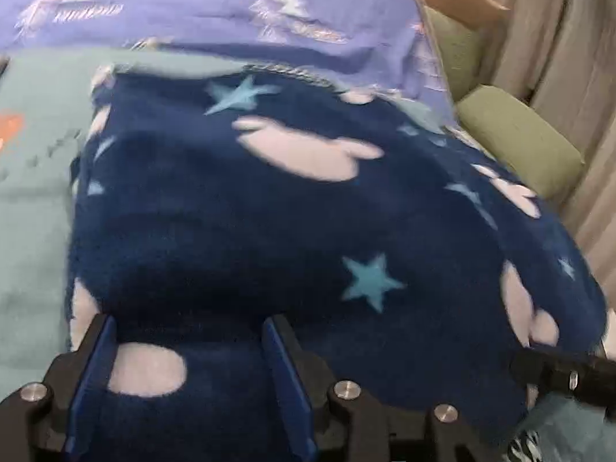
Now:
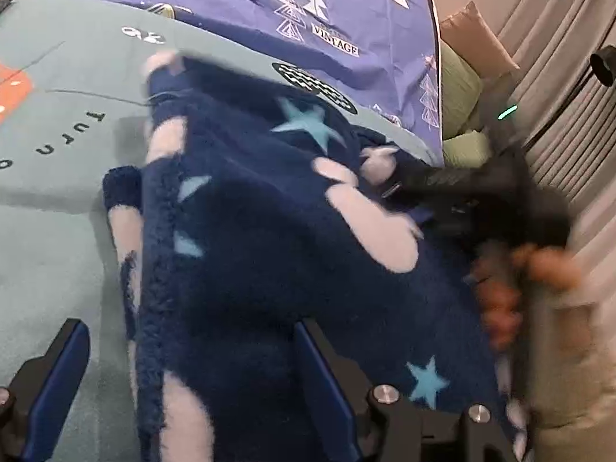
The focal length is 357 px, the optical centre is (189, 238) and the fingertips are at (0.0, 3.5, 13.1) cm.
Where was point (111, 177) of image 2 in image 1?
[72, 165]
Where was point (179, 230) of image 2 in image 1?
[92, 179]
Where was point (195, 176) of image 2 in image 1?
[106, 139]
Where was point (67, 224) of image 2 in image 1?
[46, 206]
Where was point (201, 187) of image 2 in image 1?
[109, 145]
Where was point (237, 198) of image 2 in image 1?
[142, 142]
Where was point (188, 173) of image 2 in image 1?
[103, 139]
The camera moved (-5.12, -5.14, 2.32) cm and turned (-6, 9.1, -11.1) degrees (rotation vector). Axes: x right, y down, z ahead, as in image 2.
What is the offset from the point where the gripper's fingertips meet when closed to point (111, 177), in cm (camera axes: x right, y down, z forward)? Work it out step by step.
Same point in image 1: (72, 165)
Lens distortion: small
Corrected for the turn = (72, 165) rotated by (6, -9.1, 11.1) degrees = (23, 89)
Shift in x = 23 - 111 = -88 px
Pixels from centre = 23 - 189 = -166 px
Depth = (focal length × move right - pixels from centre × move ahead) / shift = (357 × (-5.12) - (-166) × 2.32) / (-88) = (-1827.84 - (-385.12)) / (-88) = -1442.72 / (-88) = 16.4 cm
Right of the camera ≈ -3.7 cm
Down from the camera ≈ -2.9 cm
Offset = (right, down, depth) - fingertips = (-3.7, -2.9, 16.4) - (0.0, 3.5, 13.1) = (-3.7, -6.4, 3.3) cm
Between the fingers? no
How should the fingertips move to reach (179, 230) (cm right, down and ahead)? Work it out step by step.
Same point in image 1: (92, 179)
Lens distortion: small
Corrected for the turn = (92, 179) rotated by (6, -9.1, 11.1) degrees = (43, 110)
Shift in x = 43 - 179 = -136 px
Pixels from centre = 43 - 189 = -146 px
Depth = (focal length × move right - pixels from centre × move ahead) / shift = (357 × (-5.12) - (-146) × 2.32) / (-136) = (-1827.84 - (-338.72)) / (-136) = -1489.12 / (-136) = 10.9 cm
Right of the camera = (x - centre x) × depth / focal length = (179 - 189) × 10.9 / 357 = -0.3 cm
Down from the camera = (y - centre y) × depth / focal length = (230 - 238) × 10.9 / 357 = -0.2 cm
Offset = (right, down, depth) - fingertips = (-0.3, -0.2, 10.9) - (0.0, 3.5, 13.1) = (-0.3, -3.7, -2.2) cm
Between the fingers? no
